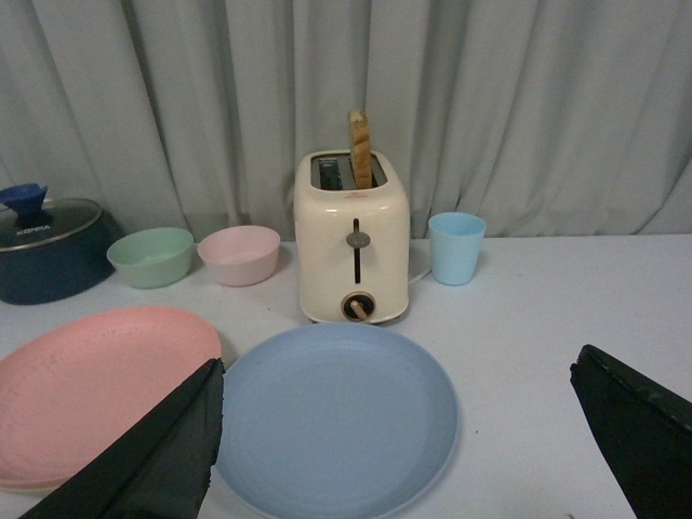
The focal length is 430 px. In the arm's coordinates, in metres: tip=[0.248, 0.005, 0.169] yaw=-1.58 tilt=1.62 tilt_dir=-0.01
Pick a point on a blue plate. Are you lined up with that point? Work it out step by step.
Blue plate: at (334, 422)
Where the gripper would land if lowered straight down: below the image
Gap right in the image ≈ -0.026 m
Gap up in the image ≈ 0.209 m
Image right, in the arm's axes = (cos(yaw), sin(yaw)) = (cos(-1.58), sin(-1.58)) = (-0.009, -1.000)
Image up, in the arm's axes = (-sin(yaw), cos(yaw)) = (1.000, -0.009)
Move = gap right × image right + gap up × image up = -0.026 × (-0.009, -1.000) + 0.209 × (1.000, -0.009) = (0.209, 0.024) m
Goal = tip + move = (0.248, 0.005) + (0.209, 0.024) = (0.457, 0.029) m
Distance to move = √(0.209² + 0.024²) = 0.210 m
Lined up (within 0.02 m)? 0.210 ≥ 0.02, so no
